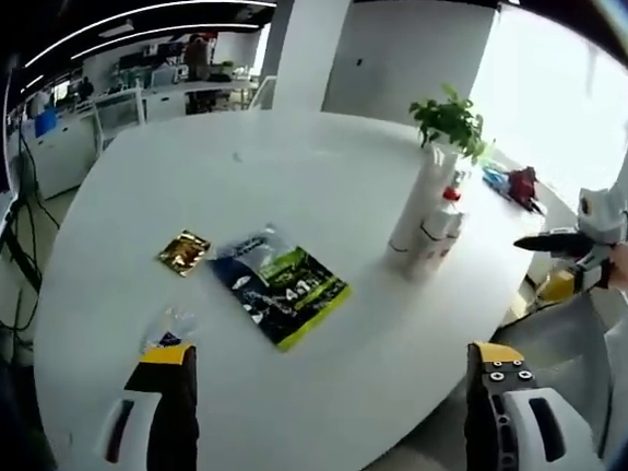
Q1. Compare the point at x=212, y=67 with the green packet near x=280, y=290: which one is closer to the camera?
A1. The green packet near x=280, y=290.

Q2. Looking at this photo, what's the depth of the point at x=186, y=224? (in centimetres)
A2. 32.3 centimetres.

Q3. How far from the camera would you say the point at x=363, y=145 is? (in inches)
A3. 30.4 inches.

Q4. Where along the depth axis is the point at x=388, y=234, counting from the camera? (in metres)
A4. 0.387 metres.

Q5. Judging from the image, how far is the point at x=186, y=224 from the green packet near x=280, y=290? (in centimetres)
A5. 18.9 centimetres.

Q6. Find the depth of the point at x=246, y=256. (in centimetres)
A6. 29.5 centimetres.

